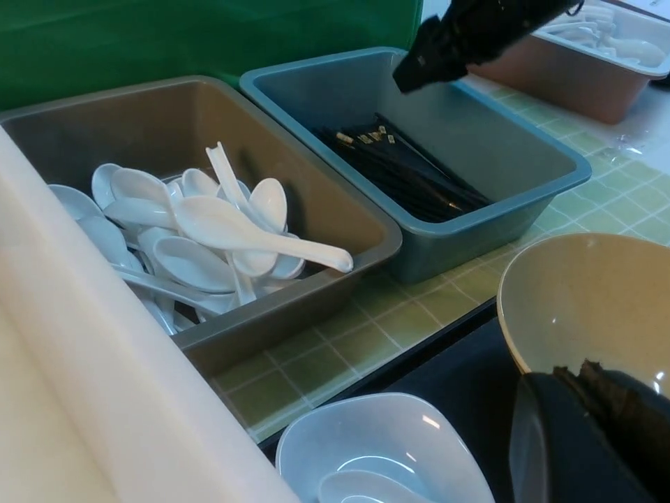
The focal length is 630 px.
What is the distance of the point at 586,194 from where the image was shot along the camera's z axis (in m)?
0.737

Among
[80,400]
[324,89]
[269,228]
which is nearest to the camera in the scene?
[80,400]

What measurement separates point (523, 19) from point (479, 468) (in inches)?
13.26

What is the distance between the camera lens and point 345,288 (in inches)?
20.26

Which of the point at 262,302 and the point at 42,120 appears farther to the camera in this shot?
the point at 42,120

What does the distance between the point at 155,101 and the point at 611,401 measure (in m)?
0.603

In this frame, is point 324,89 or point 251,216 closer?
point 251,216

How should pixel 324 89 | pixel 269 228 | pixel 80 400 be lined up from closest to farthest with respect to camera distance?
1. pixel 80 400
2. pixel 269 228
3. pixel 324 89

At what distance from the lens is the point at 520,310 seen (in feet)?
1.561

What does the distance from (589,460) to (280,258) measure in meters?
0.406

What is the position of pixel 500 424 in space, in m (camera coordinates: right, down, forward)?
(0.121, 0.127, 0.462)

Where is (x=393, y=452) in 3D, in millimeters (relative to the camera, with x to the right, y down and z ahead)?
(41, 138, 432)

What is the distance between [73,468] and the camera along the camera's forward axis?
41.7 centimetres

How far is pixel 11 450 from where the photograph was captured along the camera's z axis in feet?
1.391

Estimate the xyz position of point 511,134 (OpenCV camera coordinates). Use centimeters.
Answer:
(18.9, -12.5, 67.6)

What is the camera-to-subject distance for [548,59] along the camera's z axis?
0.904 metres

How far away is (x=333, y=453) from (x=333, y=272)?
0.127 metres

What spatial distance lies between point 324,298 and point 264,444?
129 mm

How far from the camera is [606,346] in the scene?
0.514 meters

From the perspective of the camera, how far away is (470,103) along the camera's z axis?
0.705 metres

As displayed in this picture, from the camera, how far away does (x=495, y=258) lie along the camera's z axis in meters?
0.625

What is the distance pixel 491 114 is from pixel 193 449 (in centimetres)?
53.1
